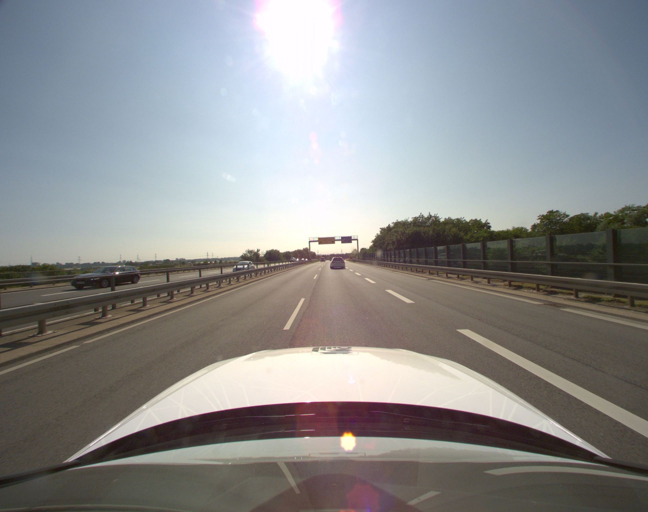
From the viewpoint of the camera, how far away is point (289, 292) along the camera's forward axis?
10861 millimetres

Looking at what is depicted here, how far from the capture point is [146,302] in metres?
8.38

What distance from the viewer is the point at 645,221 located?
180ft

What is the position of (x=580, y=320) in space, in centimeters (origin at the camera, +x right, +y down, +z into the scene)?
(563, 146, 542)

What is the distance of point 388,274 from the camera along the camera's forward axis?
65.9ft

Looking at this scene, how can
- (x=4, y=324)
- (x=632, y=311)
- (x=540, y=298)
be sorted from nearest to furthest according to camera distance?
(x=4, y=324), (x=632, y=311), (x=540, y=298)

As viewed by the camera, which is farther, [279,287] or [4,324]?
[279,287]

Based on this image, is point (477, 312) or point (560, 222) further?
point (560, 222)

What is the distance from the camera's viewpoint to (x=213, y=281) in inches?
443

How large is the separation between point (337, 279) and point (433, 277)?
6336 millimetres

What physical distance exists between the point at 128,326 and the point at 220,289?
20.5ft

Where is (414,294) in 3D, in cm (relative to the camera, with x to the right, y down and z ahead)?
(333, 154, 938)

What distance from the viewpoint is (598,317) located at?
564 centimetres

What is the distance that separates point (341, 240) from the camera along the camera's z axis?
7619 cm

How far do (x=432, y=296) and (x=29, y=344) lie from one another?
10268mm

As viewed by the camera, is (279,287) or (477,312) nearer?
(477,312)

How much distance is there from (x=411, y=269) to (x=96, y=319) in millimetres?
20882

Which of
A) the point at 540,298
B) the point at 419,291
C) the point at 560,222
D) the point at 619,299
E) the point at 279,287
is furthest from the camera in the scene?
the point at 560,222

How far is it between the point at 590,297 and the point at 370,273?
15547 mm

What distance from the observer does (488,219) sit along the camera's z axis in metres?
75.5

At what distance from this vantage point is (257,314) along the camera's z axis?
6.65m

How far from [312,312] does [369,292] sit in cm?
440

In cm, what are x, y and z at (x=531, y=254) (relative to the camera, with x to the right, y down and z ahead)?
(4111, -5, 4914)
